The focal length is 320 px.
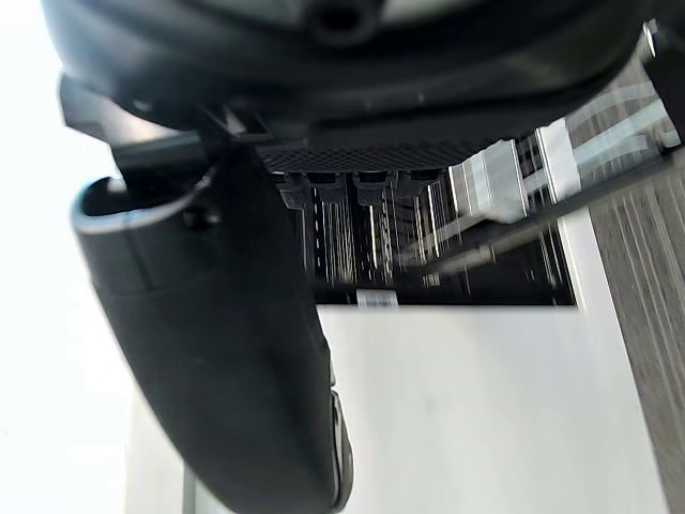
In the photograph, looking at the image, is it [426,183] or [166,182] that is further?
[426,183]

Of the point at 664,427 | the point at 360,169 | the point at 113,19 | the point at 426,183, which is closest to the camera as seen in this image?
the point at 113,19

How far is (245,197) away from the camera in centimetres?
5.2

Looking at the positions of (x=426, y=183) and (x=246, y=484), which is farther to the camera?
(x=426, y=183)

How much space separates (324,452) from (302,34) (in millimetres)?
80

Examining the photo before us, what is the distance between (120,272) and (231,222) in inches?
0.63

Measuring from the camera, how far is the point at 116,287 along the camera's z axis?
0.147ft

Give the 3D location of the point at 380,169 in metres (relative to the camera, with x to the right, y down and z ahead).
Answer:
(0.009, -0.025, 0.088)

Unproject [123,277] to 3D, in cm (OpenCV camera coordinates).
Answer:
(-3.0, 0.2, 4.4)

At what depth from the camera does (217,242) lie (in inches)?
1.85

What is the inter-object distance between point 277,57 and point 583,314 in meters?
0.662

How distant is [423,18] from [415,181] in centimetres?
7.8

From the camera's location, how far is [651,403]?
55.3 cm

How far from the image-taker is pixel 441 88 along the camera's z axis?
0.046 m

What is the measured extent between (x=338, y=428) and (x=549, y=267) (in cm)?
57.4

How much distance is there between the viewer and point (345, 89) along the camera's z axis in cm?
4.6

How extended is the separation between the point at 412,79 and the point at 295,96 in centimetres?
1.7

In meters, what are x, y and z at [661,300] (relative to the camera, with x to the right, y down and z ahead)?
(0.546, 0.068, 0.553)

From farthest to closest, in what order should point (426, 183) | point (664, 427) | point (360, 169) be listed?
1. point (664, 427)
2. point (426, 183)
3. point (360, 169)

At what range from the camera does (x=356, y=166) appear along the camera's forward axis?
85 mm

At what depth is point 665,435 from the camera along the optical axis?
0.530 m

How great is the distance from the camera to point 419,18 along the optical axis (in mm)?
38
